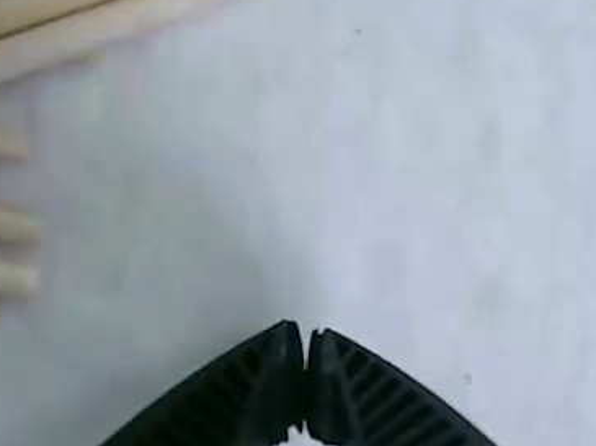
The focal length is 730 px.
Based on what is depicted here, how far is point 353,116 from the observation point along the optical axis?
15.2cm

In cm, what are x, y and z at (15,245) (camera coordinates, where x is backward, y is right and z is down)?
(-13.5, -5.0, 0.4)

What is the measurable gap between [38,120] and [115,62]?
0.017 metres

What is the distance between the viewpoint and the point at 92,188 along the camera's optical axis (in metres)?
0.141

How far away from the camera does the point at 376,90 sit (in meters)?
0.153

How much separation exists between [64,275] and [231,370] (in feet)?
0.134

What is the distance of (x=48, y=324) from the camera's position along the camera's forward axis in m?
0.139

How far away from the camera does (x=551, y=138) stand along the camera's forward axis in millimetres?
160

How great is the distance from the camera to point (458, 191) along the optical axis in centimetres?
15.8

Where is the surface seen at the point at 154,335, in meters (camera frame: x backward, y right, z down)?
(-0.143, -0.028, 0.022)

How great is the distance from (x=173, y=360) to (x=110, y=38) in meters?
0.060

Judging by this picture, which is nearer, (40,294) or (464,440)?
(464,440)

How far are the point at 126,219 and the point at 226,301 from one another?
0.96 inches

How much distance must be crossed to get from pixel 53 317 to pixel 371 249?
0.064m

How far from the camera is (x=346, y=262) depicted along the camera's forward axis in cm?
15.4

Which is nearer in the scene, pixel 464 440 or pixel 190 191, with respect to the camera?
pixel 464 440

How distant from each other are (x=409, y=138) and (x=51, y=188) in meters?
0.071

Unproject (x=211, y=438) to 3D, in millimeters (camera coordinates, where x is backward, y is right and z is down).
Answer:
(-103, -12, 30)

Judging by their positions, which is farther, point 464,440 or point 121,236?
point 121,236

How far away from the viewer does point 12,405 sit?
13.9 cm

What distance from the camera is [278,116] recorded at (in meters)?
0.148
